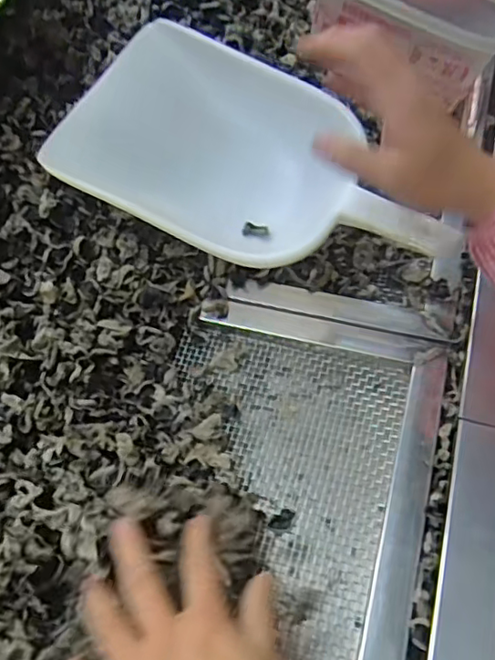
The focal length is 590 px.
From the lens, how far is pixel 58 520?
14.79 inches

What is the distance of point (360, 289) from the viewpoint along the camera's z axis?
50.4 centimetres

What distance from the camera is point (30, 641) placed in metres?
0.35

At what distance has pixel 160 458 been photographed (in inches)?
16.75

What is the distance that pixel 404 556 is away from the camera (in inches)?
14.36

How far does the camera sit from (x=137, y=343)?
19.29 inches

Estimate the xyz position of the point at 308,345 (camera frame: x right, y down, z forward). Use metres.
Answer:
(0.050, 0.012, 0.477)

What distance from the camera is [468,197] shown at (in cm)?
34.6

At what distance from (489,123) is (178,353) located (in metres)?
0.41

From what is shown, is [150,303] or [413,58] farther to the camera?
[413,58]

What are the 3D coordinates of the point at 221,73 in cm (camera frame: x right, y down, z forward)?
(-2.3, -22.5, 50.5)

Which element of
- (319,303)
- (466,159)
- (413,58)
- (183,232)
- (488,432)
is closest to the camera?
(466,159)

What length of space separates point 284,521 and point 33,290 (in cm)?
26.8

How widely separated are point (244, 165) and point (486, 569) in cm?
35.4

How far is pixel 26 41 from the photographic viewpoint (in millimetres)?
515

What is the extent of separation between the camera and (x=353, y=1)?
55.5cm

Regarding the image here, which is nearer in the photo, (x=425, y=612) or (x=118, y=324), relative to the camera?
(x=425, y=612)

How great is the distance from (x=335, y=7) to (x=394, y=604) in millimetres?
532

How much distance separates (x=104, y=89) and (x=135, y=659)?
1.415 ft

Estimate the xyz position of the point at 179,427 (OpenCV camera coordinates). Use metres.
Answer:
(-0.052, 0.074, 0.454)

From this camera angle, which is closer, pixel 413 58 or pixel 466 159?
pixel 466 159

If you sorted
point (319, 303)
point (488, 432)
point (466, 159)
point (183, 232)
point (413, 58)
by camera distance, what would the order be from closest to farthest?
1. point (466, 159)
2. point (488, 432)
3. point (183, 232)
4. point (319, 303)
5. point (413, 58)

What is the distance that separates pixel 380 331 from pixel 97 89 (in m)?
0.32
